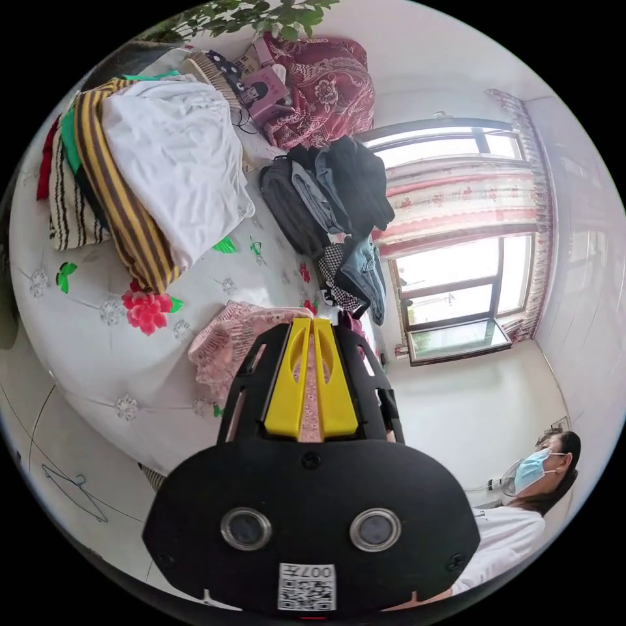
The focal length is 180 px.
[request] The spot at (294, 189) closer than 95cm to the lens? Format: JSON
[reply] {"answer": true}
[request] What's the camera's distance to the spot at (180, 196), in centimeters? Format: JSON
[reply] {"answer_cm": 19.2}
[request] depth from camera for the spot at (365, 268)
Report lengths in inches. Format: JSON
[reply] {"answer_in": 32.5}
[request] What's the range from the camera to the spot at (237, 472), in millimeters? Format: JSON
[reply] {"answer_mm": 41}
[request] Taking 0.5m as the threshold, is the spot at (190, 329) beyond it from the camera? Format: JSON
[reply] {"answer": false}
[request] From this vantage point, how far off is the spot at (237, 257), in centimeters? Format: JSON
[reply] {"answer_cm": 46.6}
